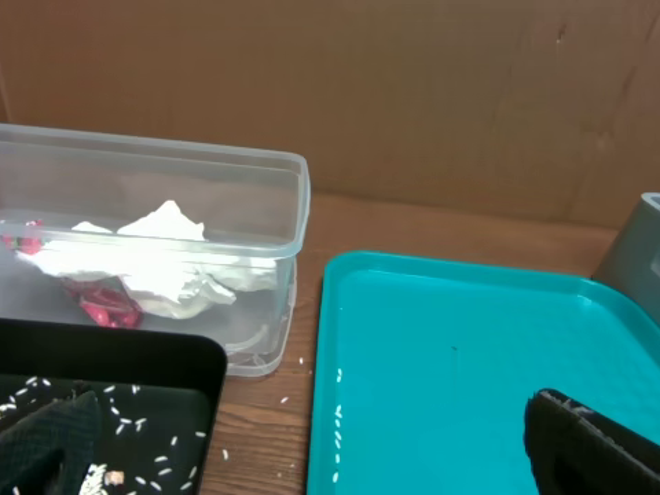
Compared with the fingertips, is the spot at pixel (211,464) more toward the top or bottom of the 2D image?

The spot at pixel (211,464) is nearer the bottom of the 2D image than the fingertips.

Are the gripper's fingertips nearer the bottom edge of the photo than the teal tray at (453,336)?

Yes.

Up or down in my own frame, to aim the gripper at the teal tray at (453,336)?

You'd move down.

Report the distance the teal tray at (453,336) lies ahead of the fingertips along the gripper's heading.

About 0.237 metres.

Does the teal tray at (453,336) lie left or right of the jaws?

Looks like right.

